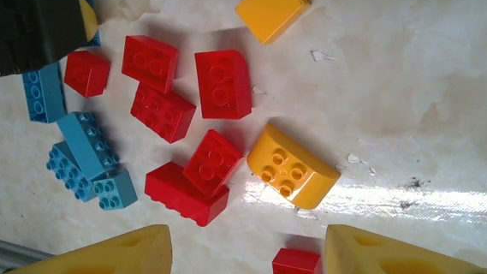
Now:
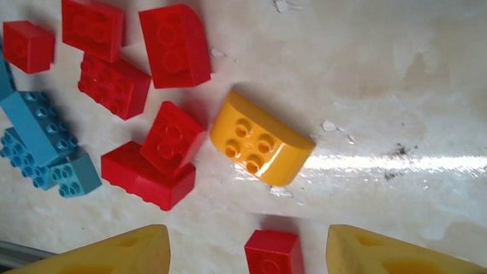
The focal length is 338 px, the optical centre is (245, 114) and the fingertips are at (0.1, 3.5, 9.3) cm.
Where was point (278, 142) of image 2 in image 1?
[309, 170]
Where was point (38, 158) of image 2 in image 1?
[87, 173]
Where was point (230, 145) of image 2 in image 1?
[267, 170]
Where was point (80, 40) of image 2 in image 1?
[138, 72]
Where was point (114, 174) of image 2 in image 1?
[156, 190]
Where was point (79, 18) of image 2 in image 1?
[139, 54]
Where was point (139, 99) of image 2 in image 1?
[183, 125]
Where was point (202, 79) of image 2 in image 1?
[245, 112]
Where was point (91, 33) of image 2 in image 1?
[148, 67]
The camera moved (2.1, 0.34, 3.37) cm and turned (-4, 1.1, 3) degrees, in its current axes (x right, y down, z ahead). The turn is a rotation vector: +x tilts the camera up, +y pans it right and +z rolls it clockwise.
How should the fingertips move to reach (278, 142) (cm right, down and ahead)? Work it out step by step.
In image 1: (309, 170)
Lens distortion: small
Corrected for the turn = (309, 170) rotated by (4, -1.1, -3) degrees = (304, 143)
Parallax in x = 304 − 278 = 26 px
Pixels from centre = 304 − 245 = 59 px
Depth = (focal length × move right − pixels from centre × move ahead) / parallax = (338 × 2.1 − 59 × 3.37) / 26 = (709.8 − 198.83) / 26 = 510.97 / 26 = 19.7 cm
Right of the camera = (x − centre x) × depth / focal length = (278 − 245) × 19.7 / 338 = 1.9 cm
Down from the camera = (y − centre y) × depth / focal length = (142 − 114) × 19.7 / 338 = 1.6 cm
Offset = (right, down, depth) − fingertips = (1.9, 1.6, 19.7) − (0.1, 3.5, 9.3) = (1.8, -1.9, 10.4) cm
Between the fingers? no
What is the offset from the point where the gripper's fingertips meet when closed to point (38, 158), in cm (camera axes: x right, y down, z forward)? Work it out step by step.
In image 1: (87, 173)
Lens distortion: small
Corrected for the turn = (87, 173) rotated by (4, -1.1, -3) degrees = (83, 158)
Parallax in x = 83 − 38 = 45 px
Pixels from centre = 83 − 245 = -162 px
Depth = (focal length × move right − pixels from centre × move ahead) / parallax = (338 × 2.1 − (-162) × 3.37) / 45 = (709.8 − (-545.94)) / 45 = 1255.74 / 45 = 27.9 cm
Right of the camera ≈ -17.3 cm
Down from the camera ≈ 3.7 cm
Offset = (right, down, depth) − fingertips = (-17.3, 3.7, 27.9) − (0.1, 3.5, 9.3) = (-17.4, 0.2, 18.6) cm
Between the fingers? no
